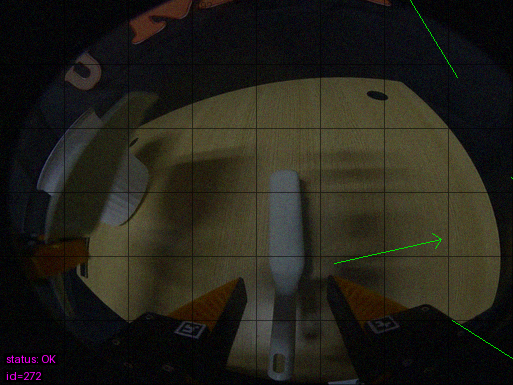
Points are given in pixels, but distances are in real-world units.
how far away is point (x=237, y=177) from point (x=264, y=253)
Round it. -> Estimated: 0.11 m.
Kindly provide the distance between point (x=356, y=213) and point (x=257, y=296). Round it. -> That's roughly 0.13 m.
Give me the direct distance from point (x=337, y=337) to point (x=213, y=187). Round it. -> 0.23 m or so.
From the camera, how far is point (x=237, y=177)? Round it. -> About 0.23 m.
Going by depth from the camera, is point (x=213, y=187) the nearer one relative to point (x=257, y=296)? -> No.
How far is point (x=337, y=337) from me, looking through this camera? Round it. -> Approximately 0.10 m.
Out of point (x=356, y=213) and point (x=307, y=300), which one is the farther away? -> It's point (x=356, y=213).
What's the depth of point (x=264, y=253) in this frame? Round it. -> 0.17 m or so.
